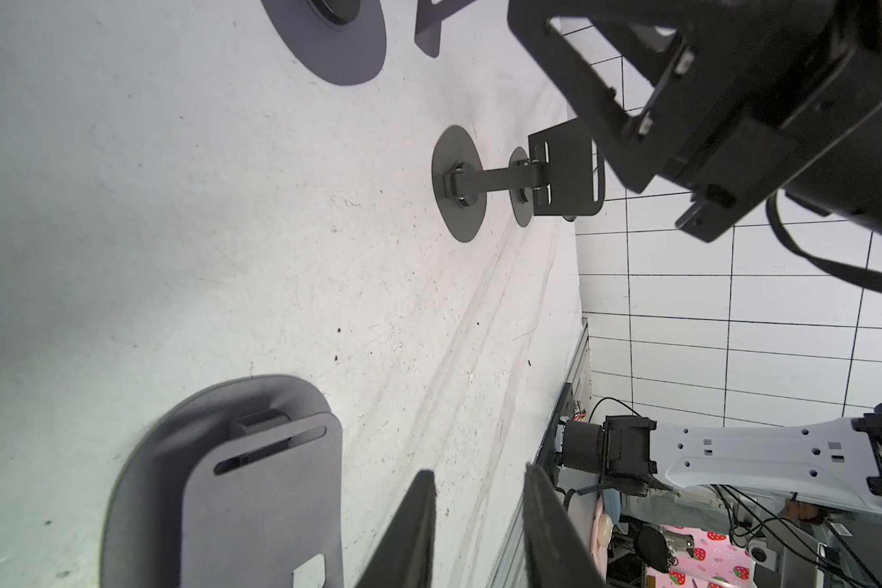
1. Determine if the folded stand at (248, 483) is positioned left of the end effector.
yes
2. Which direction, up or down in its own view, must the hand go to point right at the folded stand at (248, 483)?
down
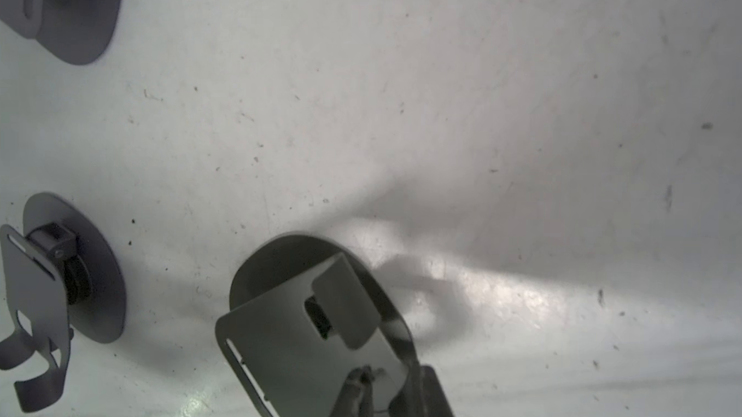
3. Determine if the phone stand at (288, 352) is positioned left of the end effector.
yes
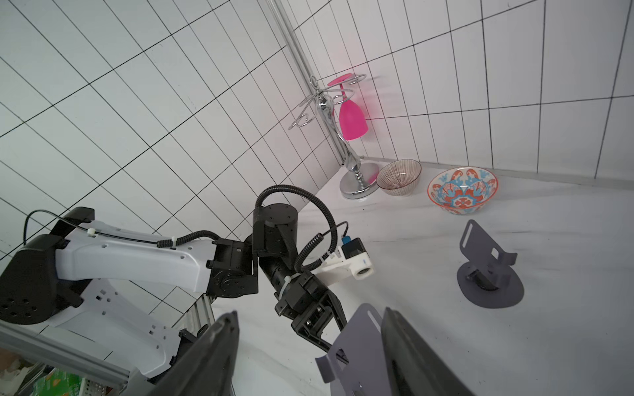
4. Determine if the plate at (360, 343) is positioned left of the end effector.
no
